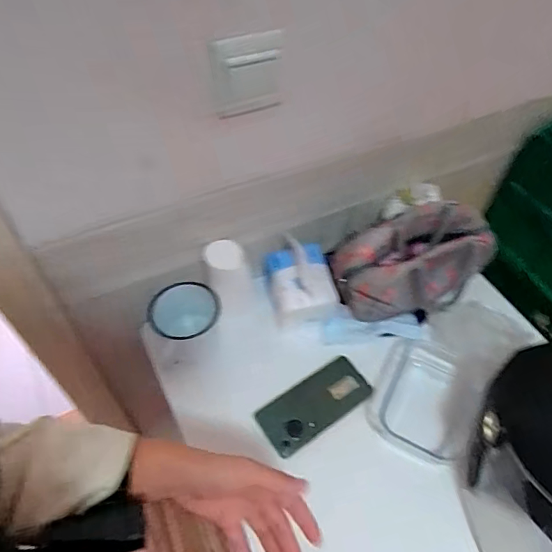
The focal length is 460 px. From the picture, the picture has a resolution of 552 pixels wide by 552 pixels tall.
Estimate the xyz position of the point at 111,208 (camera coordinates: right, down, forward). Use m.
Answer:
(-0.190, -0.079, 0.552)

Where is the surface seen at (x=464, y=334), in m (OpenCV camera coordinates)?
(0.296, 0.092, 0.694)

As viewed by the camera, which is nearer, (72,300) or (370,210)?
(72,300)

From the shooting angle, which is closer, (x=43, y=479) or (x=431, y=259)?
(x=43, y=479)

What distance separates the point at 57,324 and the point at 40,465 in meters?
0.326

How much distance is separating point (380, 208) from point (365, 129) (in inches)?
9.00

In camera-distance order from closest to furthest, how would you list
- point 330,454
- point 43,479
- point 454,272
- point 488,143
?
1. point 43,479
2. point 330,454
3. point 454,272
4. point 488,143

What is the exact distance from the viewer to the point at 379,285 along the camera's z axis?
0.658 metres

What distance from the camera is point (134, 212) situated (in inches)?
22.67

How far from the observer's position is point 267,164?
2.069 feet

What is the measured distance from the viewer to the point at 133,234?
1.966 feet

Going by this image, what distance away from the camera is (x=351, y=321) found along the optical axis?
0.735 m

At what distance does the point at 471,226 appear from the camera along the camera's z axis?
692 mm

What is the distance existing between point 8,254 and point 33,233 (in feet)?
0.148

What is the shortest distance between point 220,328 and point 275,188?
0.754 feet

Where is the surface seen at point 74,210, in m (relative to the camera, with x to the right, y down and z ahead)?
(-0.219, -0.073, 0.524)

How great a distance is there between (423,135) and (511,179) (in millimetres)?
340

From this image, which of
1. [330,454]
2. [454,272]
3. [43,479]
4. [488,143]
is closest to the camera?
[43,479]

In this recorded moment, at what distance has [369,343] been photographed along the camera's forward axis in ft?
2.389

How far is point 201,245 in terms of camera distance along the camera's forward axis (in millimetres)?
674

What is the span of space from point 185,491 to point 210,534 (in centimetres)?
88.9

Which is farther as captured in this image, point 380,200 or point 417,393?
point 380,200

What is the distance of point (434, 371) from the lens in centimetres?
70.3
